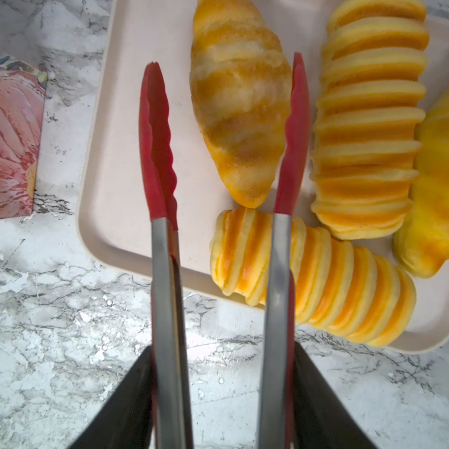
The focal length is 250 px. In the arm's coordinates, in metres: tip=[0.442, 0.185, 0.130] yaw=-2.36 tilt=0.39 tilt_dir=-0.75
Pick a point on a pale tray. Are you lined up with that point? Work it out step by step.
Pale tray: at (150, 25)
Going straight down, the gripper lands at: (223, 287)
Error right in the picture ≈ -0.056 m
Error up in the picture ≈ 0.178 m
Picture right, in the arm's axes = (cos(yaw), sin(yaw)) = (cos(-2.36), sin(-2.36)) = (-0.710, -0.704)
Picture up, in the arm's axes = (-sin(yaw), cos(yaw)) = (0.704, -0.710)
Move = error right × picture right + error up × picture up = -0.056 × (-0.710, -0.704) + 0.178 × (0.704, -0.710) = (0.165, -0.087) m
New position = tip + move = (0.442, 0.185) + (0.165, -0.087) = (0.607, 0.098) m
Length of the move = √(0.165² + (-0.087)²) = 0.187 m
Lined up (within 0.02 m)? 0.187 ≥ 0.02, so no
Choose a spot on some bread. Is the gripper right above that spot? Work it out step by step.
Bread: at (365, 150)
Going straight down, the gripper lands at: (223, 287)
Error right in the picture ≈ 0.087 m
Error up in the picture ≈ 0.084 m
Picture right, in the arm's axes = (cos(yaw), sin(yaw)) = (cos(-2.36), sin(-2.36)) = (-0.710, -0.704)
Picture up, in the arm's axes = (-sin(yaw), cos(yaw)) = (0.704, -0.710)
Move = error right × picture right + error up × picture up = 0.087 × (-0.710, -0.704) + 0.084 × (0.704, -0.710) = (-0.003, -0.121) m
New position = tip + move = (0.442, 0.185) + (-0.003, -0.121) = (0.439, 0.064) m
Length of the move = √((-0.003)² + (-0.121)²) = 0.121 m
Lined up (within 0.02 m)? 0.121 ≥ 0.02, so no
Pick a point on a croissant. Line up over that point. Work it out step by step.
Croissant: at (240, 73)
Going straight down, the gripper lands at: (223, 287)
Error right in the picture ≈ 0.009 m
Error up in the picture ≈ 0.123 m
Picture right, in the arm's axes = (cos(yaw), sin(yaw)) = (cos(-2.36), sin(-2.36)) = (-0.710, -0.704)
Picture up, in the arm's axes = (-sin(yaw), cos(yaw)) = (0.704, -0.710)
Move = error right × picture right + error up × picture up = 0.009 × (-0.710, -0.704) + 0.123 × (0.704, -0.710) = (0.080, -0.094) m
New position = tip + move = (0.442, 0.185) + (0.080, -0.094) = (0.522, 0.091) m
Length of the move = √(0.080² + (-0.094)²) = 0.123 m
Lined up to begin with (within 0.02 m)? 0.123 ≥ 0.02, so no
